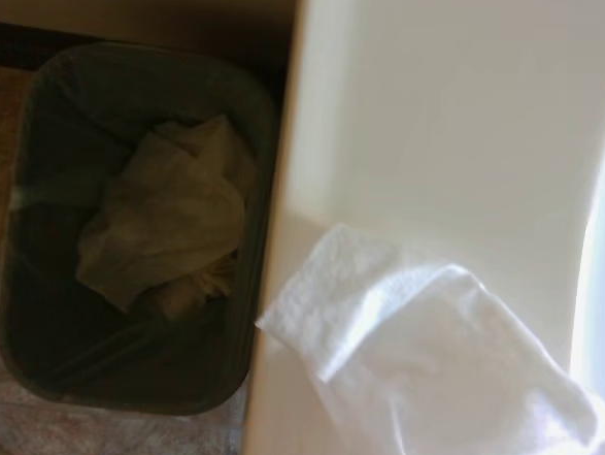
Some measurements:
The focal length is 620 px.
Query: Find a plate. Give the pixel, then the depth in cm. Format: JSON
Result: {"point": null, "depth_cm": null}
Query: Give me the depth of the tissue near (437,366). Use cm. Format: JSON
Result: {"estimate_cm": 20.0}
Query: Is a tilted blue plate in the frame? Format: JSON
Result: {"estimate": false}
Query: what depth is the trash bin near (129,223) at
Use cm. Format: JSON
Result: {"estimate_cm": 76.0}
